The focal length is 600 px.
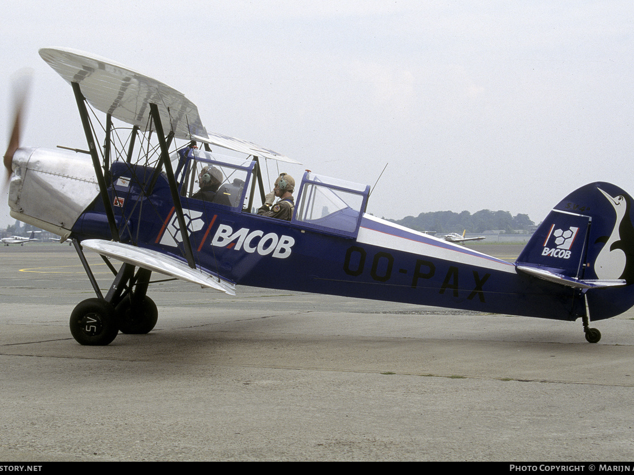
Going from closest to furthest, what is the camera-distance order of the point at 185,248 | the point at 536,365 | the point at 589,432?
1. the point at 589,432
2. the point at 536,365
3. the point at 185,248

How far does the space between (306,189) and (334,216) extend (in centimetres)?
52

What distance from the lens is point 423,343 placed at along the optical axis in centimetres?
805

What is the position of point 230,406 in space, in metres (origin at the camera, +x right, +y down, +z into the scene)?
(-0.69, 1.34, 4.74)

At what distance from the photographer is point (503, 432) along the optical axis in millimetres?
4023

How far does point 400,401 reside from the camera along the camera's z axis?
4.89 m

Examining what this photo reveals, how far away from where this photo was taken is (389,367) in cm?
642

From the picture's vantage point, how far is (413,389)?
5359 mm

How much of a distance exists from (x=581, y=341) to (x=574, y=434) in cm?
455

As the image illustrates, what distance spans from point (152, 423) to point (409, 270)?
4519mm

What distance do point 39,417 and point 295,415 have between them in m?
1.86

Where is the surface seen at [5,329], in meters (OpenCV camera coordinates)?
(-4.79, 1.42, 9.21)

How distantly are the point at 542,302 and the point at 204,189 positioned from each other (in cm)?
474

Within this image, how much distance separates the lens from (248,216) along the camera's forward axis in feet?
26.8

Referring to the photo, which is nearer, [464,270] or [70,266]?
[464,270]

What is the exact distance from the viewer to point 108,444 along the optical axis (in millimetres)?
3745

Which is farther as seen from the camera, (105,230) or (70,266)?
(70,266)

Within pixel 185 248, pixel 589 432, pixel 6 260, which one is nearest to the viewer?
pixel 589 432

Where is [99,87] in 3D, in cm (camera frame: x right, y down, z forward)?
(-268, -185, 735)

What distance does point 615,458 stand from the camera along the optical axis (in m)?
3.46

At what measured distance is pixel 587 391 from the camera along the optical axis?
5.26 metres

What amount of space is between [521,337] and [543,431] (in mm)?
4686

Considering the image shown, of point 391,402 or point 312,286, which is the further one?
point 312,286
